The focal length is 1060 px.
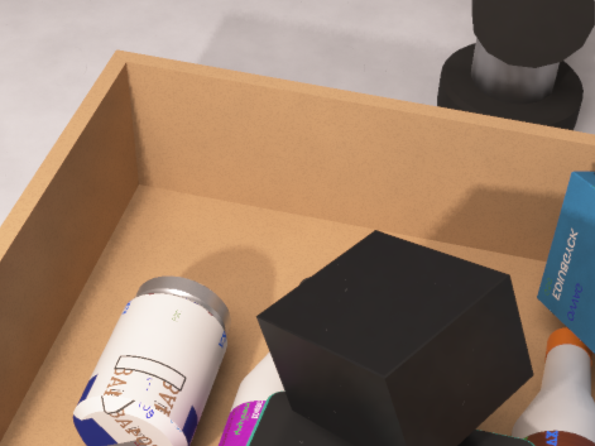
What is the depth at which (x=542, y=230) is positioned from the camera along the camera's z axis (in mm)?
766

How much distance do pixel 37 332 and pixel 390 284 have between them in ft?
0.853

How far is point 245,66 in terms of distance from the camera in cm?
95.6

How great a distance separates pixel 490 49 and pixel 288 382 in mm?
366

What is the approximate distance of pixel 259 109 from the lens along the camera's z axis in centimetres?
75.4

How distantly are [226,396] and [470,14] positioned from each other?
509 mm

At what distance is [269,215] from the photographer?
815 mm

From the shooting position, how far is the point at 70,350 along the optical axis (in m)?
0.718

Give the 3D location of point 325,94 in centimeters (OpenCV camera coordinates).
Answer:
(1.9, -8.9, 73.5)

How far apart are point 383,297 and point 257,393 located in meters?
0.126

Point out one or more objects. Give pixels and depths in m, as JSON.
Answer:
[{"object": "bottle", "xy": [569, 430], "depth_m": 0.589}, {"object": "jar", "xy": [154, 375], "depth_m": 0.620}]

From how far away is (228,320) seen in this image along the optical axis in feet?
2.254

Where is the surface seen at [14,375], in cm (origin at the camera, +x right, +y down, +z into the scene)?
(-17.4, 9.4, 66.8)

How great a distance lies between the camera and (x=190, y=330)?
0.649 metres

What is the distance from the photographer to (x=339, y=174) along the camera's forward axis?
0.778 m
